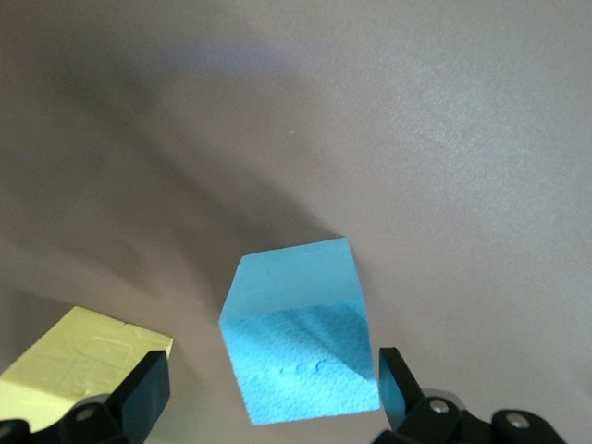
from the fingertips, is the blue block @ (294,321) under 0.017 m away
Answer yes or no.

no

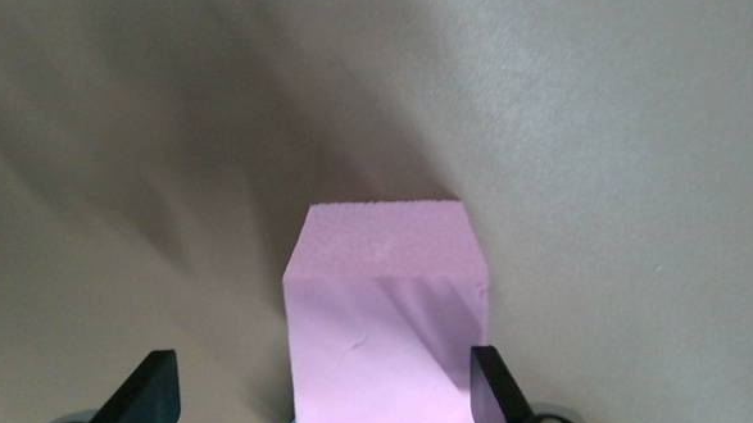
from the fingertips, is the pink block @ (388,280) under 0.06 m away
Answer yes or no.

yes

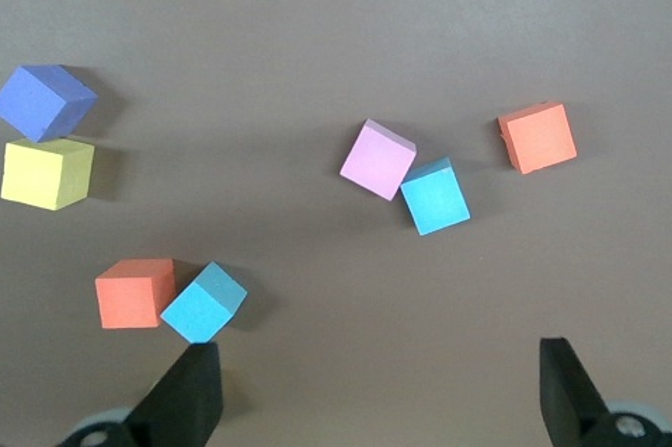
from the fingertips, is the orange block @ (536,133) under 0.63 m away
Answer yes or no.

yes

